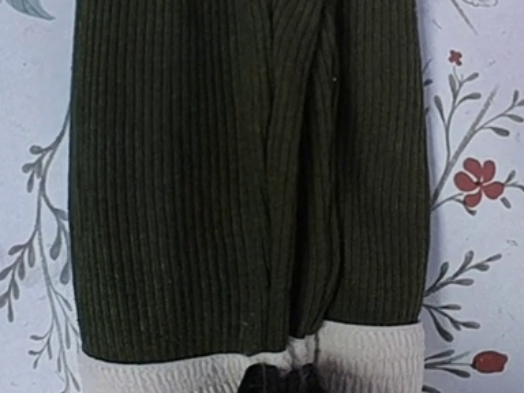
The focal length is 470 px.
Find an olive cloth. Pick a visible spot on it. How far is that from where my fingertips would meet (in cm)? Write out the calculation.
Where the fingertips would meet: pixel (282, 381), depth: about 9.3 cm
Olive cloth: pixel (251, 191), depth: about 10.1 cm
Ahead = object depth - fingertip depth = 10.1 - 9.3 = 0.8 cm
Right of the fingertips: about -0.7 cm
Down from the fingertips: about -4.2 cm
Total distance = sqrt(ahead^2 + right^2 + down^2) = sqrt(0.8^2 + (-0.7)^2 + (-4.2)^2) = 4.3 cm
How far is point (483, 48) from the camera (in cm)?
11.2
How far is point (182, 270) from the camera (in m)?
0.098
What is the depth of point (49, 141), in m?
0.119
